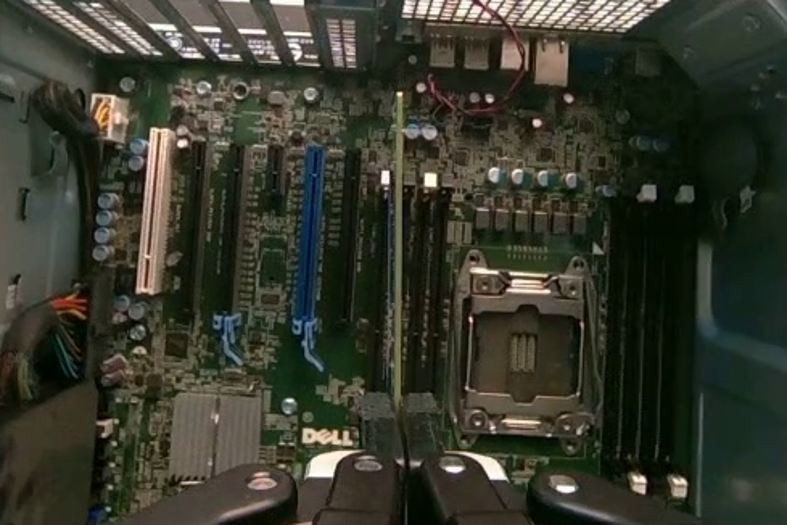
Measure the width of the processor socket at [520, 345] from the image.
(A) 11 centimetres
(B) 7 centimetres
B
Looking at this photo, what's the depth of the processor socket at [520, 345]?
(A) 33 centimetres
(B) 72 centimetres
A
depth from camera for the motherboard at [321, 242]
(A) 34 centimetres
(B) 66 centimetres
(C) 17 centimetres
A
